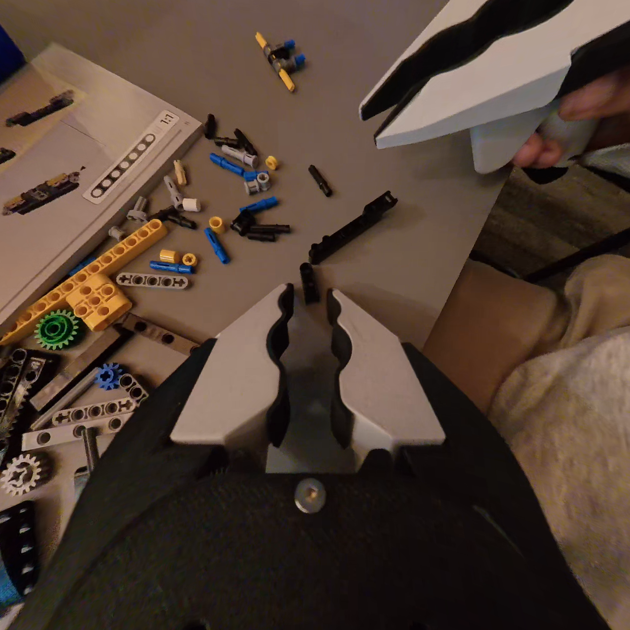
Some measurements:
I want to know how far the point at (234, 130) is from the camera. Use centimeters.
The point at (234, 130) sits about 17.6 cm away.
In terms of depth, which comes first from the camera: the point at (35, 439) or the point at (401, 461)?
The point at (401, 461) is closest.
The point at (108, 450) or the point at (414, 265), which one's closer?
The point at (108, 450), by the look of it.
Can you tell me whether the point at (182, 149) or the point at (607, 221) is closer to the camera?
The point at (182, 149).
